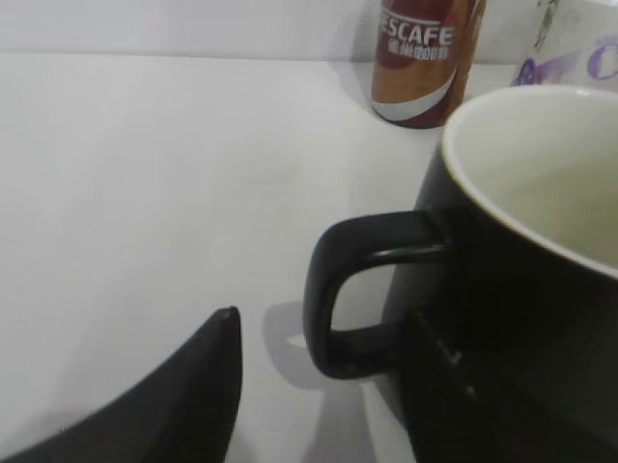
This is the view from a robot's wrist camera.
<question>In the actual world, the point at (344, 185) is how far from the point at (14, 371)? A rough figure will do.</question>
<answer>16 cm.</answer>
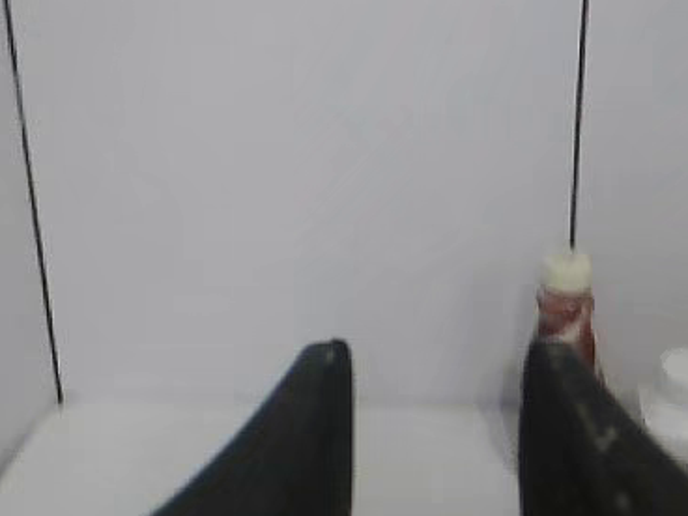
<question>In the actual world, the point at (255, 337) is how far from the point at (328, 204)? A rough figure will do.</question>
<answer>12 cm.</answer>
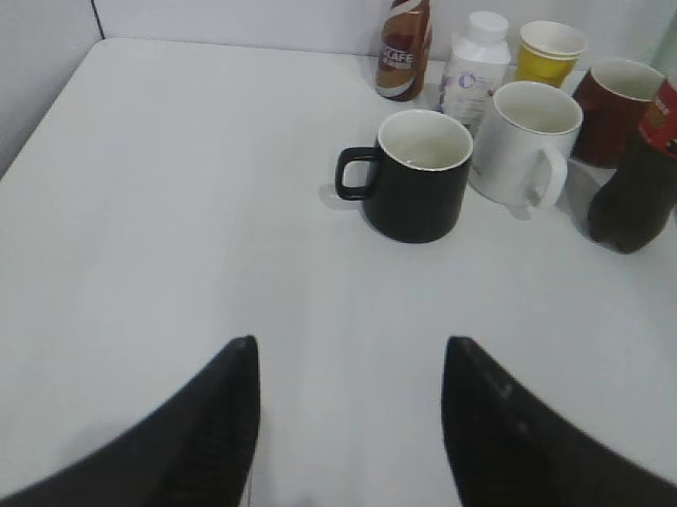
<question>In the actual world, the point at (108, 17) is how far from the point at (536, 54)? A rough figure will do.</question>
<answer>51 cm.</answer>
